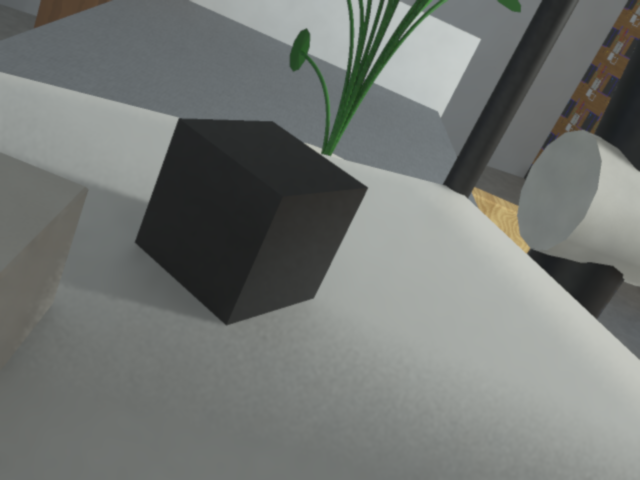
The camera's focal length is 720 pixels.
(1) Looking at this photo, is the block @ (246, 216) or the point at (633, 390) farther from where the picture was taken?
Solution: point at (633, 390)
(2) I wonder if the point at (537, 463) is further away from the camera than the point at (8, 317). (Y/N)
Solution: Y
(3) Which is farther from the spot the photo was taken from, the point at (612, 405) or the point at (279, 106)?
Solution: point at (279, 106)
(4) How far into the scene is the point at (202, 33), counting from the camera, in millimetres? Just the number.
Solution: 1329
